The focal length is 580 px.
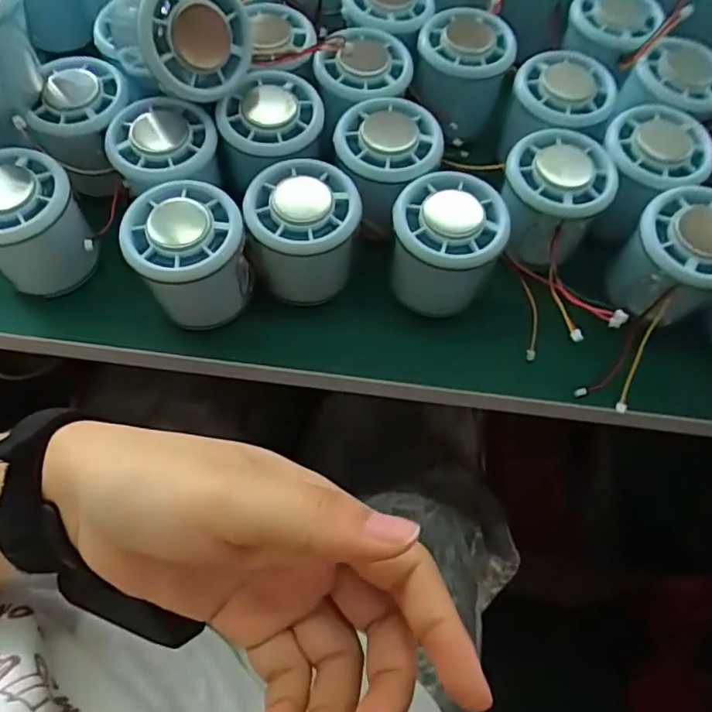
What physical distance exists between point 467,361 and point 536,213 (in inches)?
3.33

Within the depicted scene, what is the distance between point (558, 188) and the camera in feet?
0.973

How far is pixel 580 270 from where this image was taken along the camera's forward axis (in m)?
0.348

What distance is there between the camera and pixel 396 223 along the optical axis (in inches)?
11.25

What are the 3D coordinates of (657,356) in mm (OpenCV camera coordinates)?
(171, 0, 329)

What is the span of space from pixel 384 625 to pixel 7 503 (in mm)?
144

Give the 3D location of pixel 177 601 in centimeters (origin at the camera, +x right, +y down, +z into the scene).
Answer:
(-6.5, 9.0, 21.1)

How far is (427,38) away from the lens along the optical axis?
0.339m

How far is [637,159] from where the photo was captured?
310mm

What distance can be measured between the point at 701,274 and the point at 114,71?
0.323 metres

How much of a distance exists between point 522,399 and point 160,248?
198mm

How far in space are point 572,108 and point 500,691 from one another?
3.019 feet

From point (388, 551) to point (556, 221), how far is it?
8.26 inches

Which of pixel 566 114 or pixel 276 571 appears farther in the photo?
pixel 566 114

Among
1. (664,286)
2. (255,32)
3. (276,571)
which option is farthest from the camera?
(255,32)

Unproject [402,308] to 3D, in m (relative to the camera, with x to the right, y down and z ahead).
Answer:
(0.026, -0.026, 0.320)

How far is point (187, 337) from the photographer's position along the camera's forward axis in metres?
0.310

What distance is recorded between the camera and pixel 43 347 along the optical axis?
0.319m

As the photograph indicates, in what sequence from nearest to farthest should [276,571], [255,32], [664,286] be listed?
[276,571] → [664,286] → [255,32]

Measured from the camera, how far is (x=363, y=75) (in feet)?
1.056

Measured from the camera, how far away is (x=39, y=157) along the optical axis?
28.9cm

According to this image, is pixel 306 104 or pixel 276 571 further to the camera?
pixel 306 104
